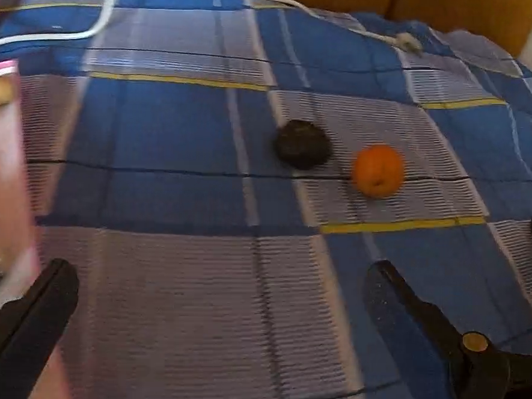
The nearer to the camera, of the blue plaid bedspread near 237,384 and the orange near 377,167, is the blue plaid bedspread.
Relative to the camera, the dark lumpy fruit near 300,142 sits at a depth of 26.4 centimeters.
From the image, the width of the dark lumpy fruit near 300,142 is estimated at 4.2 centimeters.
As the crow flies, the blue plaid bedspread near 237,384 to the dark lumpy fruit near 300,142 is 17.0 centimeters.
